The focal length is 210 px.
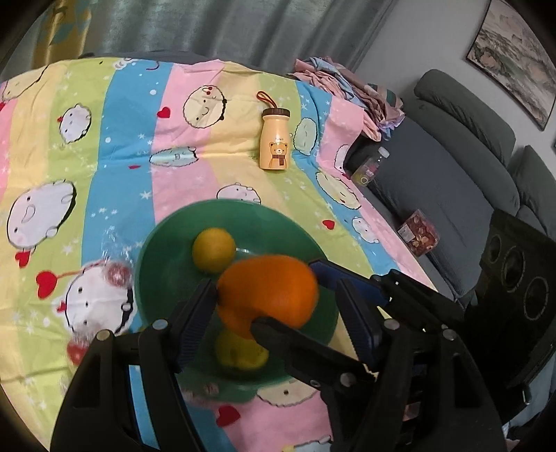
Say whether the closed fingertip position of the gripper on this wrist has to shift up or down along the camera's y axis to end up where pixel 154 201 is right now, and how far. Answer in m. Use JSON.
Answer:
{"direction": "up", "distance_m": 0.075}

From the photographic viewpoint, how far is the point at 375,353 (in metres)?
0.066

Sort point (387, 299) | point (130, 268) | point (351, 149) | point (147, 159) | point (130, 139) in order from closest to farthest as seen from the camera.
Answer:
point (387, 299)
point (130, 268)
point (130, 139)
point (147, 159)
point (351, 149)

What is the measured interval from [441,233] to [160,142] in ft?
2.663

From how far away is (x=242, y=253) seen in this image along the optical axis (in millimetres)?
289

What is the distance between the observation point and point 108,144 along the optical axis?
0.959 ft

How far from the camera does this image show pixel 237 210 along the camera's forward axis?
0.262m

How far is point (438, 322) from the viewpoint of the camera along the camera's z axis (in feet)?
0.316

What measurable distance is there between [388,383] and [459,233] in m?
0.739

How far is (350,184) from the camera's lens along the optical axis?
0.664 meters

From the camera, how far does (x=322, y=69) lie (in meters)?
0.552

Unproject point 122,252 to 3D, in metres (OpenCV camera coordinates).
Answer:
(-0.204, 0.032, 0.222)

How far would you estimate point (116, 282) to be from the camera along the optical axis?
18.5 centimetres

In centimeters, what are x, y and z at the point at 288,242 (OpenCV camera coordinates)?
(1.2, 1.9, 27.7)

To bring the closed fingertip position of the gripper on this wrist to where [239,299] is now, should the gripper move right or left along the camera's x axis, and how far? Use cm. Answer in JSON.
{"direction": "left", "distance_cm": 1.9}

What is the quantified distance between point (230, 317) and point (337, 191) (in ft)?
1.720

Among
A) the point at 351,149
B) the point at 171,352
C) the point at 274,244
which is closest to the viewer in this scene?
the point at 171,352

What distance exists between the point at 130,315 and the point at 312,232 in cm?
32.3

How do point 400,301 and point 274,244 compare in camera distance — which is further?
point 274,244

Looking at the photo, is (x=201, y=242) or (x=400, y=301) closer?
(x=400, y=301)

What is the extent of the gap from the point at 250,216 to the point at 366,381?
23.3 centimetres

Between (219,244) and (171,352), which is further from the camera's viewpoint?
(219,244)

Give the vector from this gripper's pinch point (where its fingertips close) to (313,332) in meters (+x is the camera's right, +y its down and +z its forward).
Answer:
(0.037, 0.078, 0.077)

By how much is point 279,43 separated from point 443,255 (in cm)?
110.2

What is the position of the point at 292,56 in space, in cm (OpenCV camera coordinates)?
(6.5, -82.8, 79.0)

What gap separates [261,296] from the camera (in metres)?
0.096

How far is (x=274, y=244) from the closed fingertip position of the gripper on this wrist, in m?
0.158
